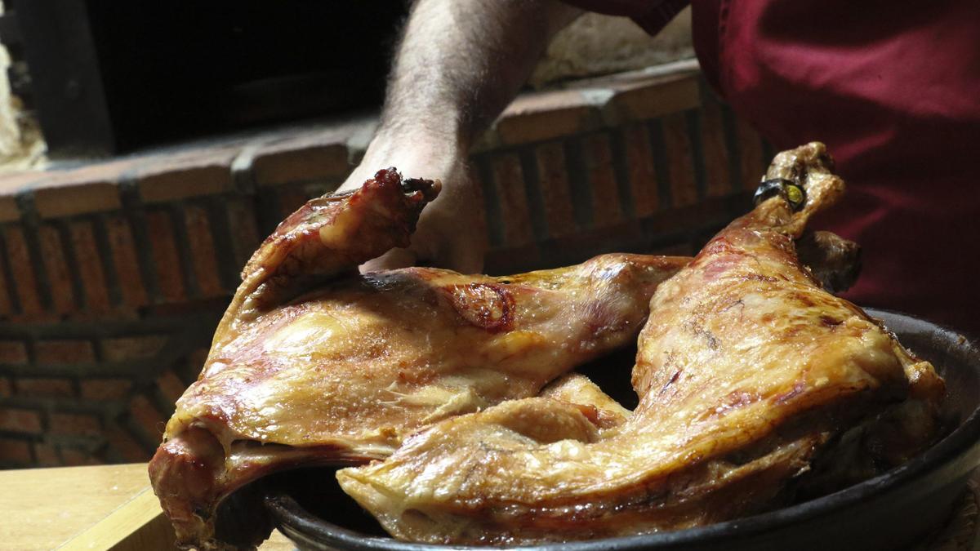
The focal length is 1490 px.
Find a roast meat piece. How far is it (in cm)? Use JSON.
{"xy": [695, 413], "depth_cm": 85.8}
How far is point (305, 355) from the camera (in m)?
0.944
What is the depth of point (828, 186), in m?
1.130
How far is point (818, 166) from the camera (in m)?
1.151
